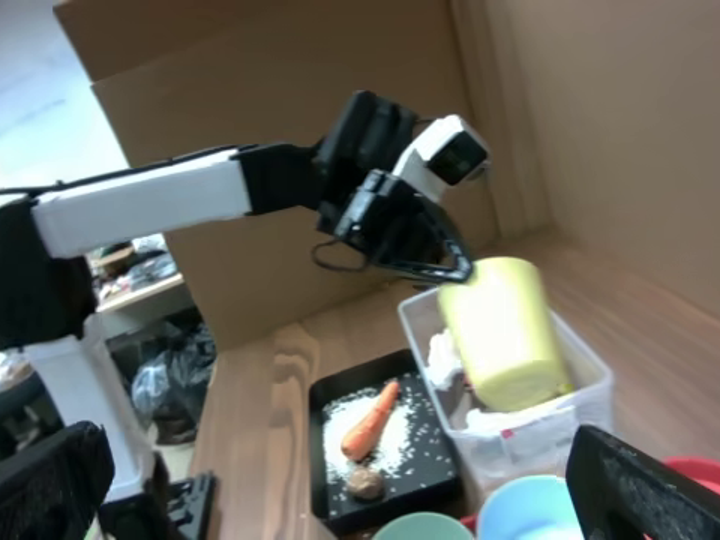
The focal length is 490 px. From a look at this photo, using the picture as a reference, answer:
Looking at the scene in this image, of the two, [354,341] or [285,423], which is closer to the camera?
[285,423]

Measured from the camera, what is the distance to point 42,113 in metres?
2.06

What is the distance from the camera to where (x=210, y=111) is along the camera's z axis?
35.61 inches

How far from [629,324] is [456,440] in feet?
1.17

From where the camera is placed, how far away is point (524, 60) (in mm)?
899

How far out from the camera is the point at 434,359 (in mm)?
741

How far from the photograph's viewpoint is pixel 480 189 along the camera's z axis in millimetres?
1033

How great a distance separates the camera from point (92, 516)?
87 mm

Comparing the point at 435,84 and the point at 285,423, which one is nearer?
the point at 285,423

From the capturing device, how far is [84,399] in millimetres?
445

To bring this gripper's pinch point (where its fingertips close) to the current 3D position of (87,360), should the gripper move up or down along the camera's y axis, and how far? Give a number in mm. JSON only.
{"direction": "down", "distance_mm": 49}

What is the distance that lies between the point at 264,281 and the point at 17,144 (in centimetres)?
181.2

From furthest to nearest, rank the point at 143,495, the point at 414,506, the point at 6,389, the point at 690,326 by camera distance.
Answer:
1. the point at 6,389
2. the point at 690,326
3. the point at 414,506
4. the point at 143,495

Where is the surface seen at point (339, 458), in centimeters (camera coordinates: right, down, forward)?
(-2.8, 25.7, 66.3)

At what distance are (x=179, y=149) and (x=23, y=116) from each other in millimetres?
1657

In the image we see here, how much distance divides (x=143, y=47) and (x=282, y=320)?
59.1cm

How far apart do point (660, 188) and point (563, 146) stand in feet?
0.78

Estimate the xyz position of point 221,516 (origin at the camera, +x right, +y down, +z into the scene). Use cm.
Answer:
(-18.9, 33.5, 65.0)

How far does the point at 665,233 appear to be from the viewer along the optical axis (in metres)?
0.70

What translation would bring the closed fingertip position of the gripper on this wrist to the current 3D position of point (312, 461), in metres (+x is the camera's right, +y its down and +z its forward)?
(-0.058, 0.218, 0.544)

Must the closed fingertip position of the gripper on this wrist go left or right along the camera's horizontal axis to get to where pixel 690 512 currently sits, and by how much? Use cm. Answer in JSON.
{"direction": "right", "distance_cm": 4.8}

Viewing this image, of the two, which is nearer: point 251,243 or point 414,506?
point 414,506

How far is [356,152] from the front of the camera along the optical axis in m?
0.45

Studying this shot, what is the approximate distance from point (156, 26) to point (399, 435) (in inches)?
31.35

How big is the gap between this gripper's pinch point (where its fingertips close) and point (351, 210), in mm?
301

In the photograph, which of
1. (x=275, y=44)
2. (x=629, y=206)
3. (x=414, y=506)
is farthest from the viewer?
(x=275, y=44)

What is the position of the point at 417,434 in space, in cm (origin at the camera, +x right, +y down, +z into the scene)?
(7.7, 22.0, 65.7)
